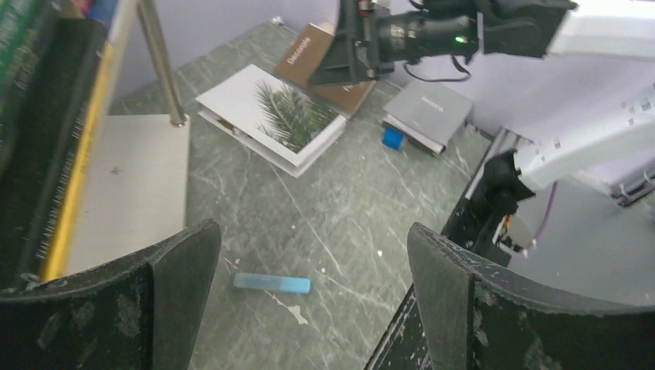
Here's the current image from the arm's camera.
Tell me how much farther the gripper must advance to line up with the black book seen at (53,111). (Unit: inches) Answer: 2.9
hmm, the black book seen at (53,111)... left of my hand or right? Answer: left
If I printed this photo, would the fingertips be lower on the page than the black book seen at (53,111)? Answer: yes
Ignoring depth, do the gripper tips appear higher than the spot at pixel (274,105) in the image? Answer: no
